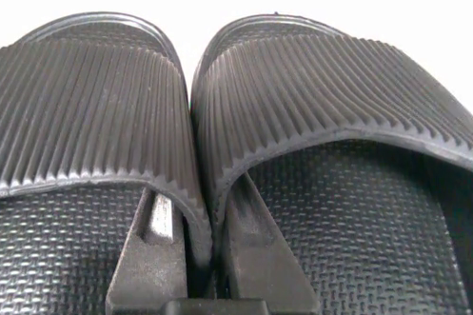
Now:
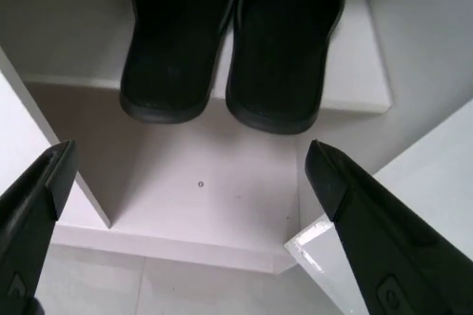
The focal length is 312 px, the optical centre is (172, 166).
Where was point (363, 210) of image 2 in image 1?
on the gripper
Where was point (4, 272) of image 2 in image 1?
on the gripper
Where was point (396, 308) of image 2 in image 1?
on the gripper
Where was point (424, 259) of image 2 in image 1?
on the gripper
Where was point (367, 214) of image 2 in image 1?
on the gripper
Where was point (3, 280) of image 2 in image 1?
on the gripper
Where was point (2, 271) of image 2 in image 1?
on the gripper
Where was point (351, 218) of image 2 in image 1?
on the gripper
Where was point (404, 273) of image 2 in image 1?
on the gripper
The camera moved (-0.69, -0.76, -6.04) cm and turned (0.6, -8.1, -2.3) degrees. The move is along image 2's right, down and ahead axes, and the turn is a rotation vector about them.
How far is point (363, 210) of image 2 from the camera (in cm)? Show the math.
Same point in image 1: it moves with the camera, so can't triangulate
Depth ≈ 9.1 cm
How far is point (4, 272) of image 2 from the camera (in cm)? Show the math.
Same point in image 1: it moves with the camera, so can't triangulate
Depth ≈ 7.1 cm
